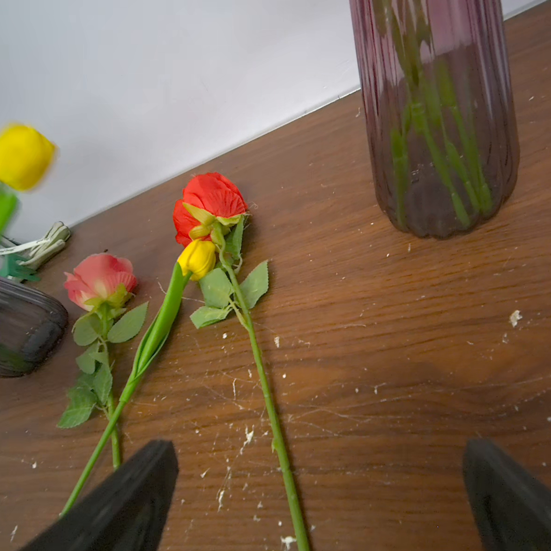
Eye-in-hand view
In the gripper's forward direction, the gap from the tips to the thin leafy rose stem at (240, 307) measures 184 millimeters.
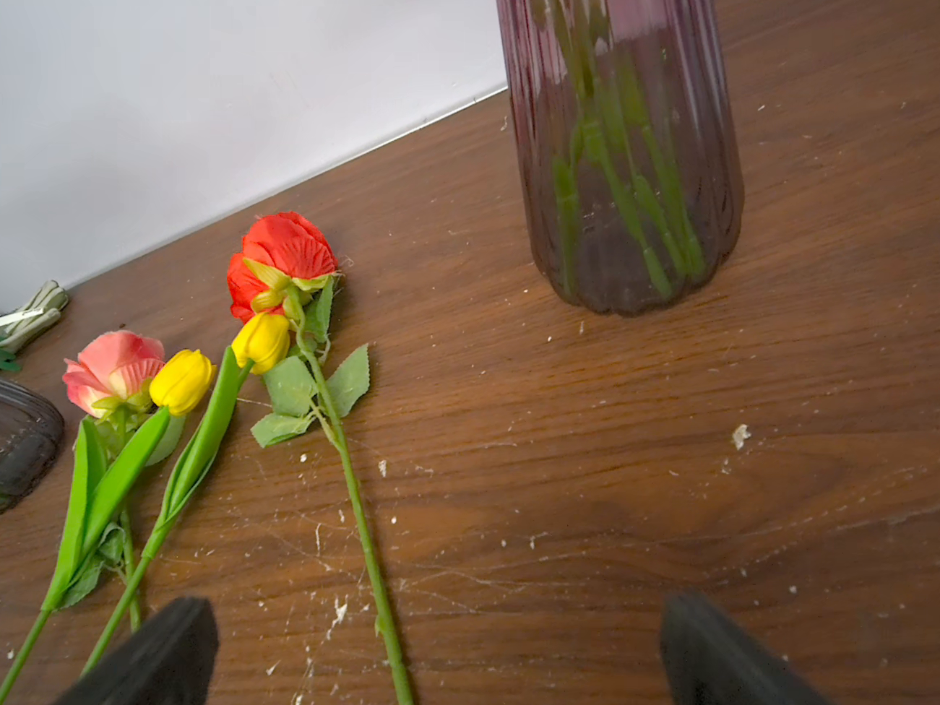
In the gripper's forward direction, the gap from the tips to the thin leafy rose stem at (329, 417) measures 184 millimeters.
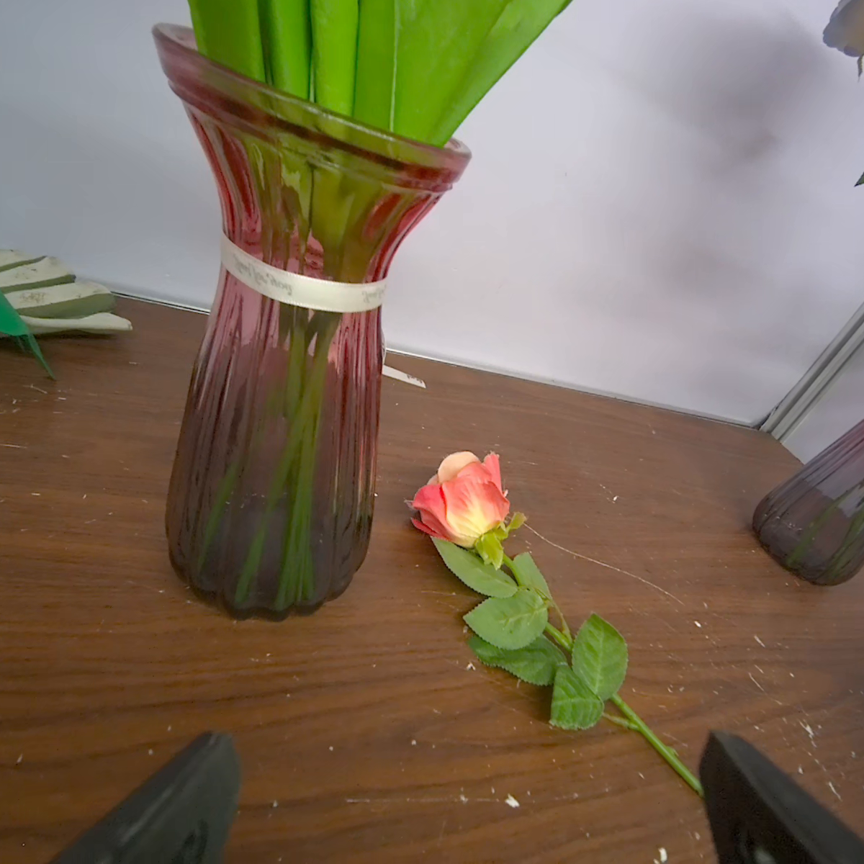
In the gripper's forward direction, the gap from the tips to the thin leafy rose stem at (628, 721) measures 131 millimeters.
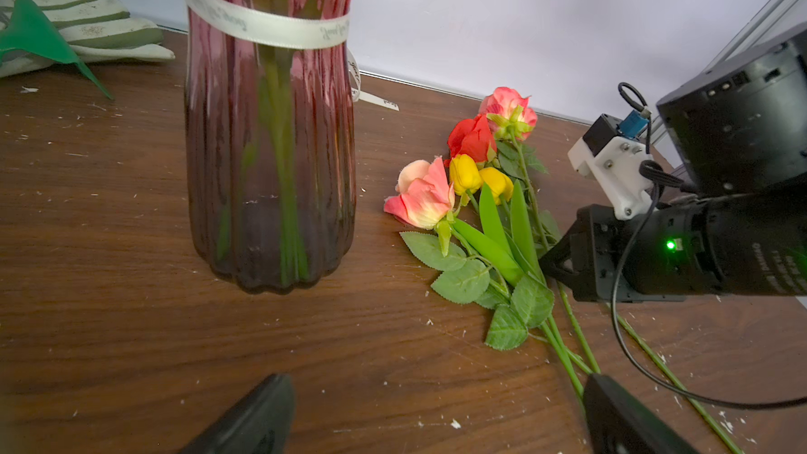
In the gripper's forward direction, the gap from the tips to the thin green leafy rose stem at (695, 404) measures 115 millimeters.
